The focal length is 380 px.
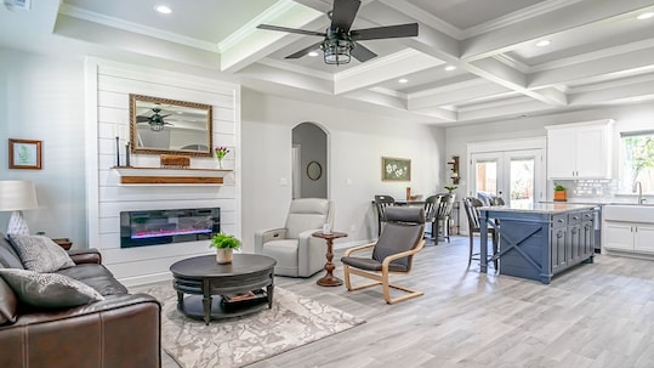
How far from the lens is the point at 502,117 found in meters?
8.11

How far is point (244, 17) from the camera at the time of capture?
161 inches

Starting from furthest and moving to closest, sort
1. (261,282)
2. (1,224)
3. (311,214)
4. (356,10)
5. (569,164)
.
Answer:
1. (569,164)
2. (311,214)
3. (1,224)
4. (261,282)
5. (356,10)

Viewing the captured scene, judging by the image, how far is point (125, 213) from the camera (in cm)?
474

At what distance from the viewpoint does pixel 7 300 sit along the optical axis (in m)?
2.00

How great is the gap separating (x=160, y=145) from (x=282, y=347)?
10.8 feet

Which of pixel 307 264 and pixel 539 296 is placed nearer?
pixel 539 296

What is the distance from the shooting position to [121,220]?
15.5 feet

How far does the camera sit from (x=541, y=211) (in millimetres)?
4591

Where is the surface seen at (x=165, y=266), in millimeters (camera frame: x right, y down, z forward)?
(-2127, 1094, 5063)

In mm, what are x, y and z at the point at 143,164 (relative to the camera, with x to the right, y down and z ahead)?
(-2307, -241, 4879)

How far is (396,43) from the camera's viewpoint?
4579 mm

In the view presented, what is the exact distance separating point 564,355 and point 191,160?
468 cm

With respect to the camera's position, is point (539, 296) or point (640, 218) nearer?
point (539, 296)

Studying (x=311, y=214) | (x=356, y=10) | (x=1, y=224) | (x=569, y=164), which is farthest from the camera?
(x=569, y=164)

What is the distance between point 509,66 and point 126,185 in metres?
5.39

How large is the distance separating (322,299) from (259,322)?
0.89 metres

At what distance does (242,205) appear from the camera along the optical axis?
5.98m

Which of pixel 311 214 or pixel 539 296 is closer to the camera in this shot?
pixel 539 296

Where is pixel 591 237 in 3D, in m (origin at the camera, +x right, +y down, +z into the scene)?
(4.16, 0.84, 5.80)

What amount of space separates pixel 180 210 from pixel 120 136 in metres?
1.16

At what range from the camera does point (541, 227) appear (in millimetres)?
4609

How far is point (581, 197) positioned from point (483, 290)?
432 centimetres
